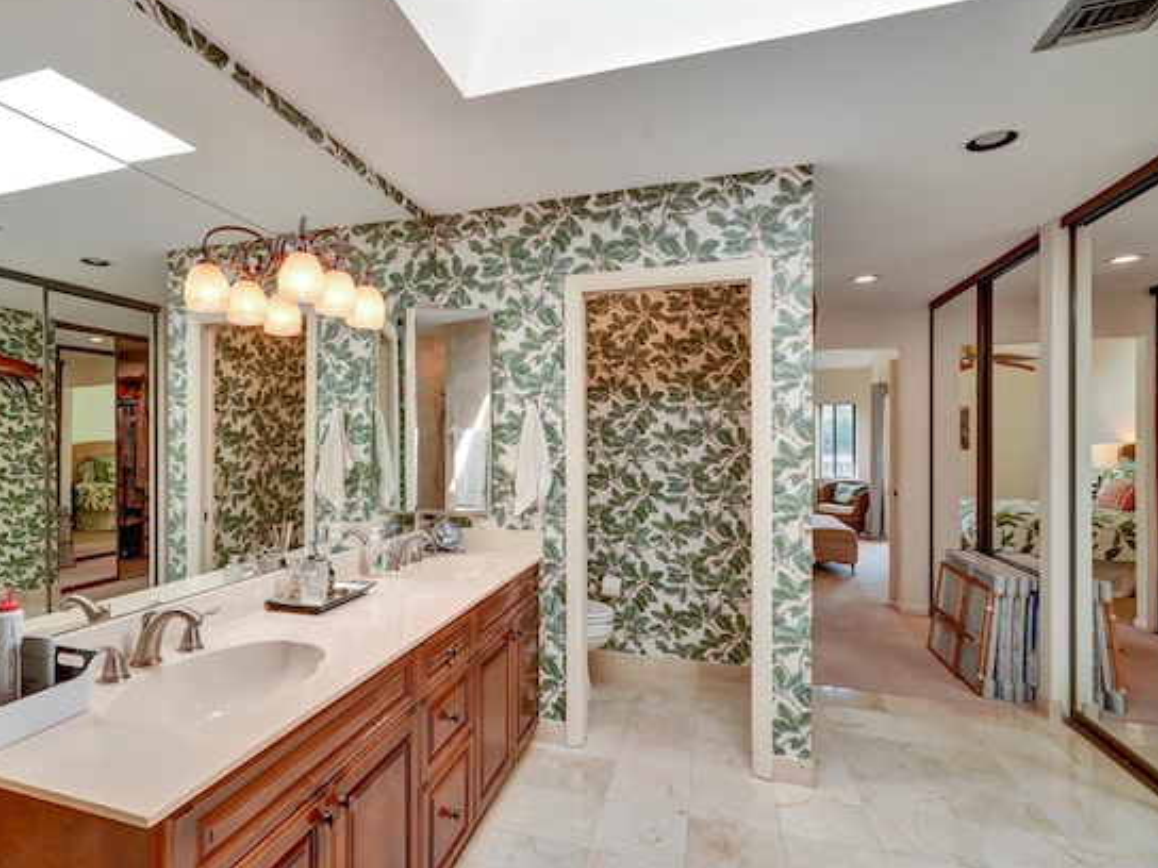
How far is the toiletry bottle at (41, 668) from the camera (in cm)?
119.5
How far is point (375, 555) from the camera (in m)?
2.63
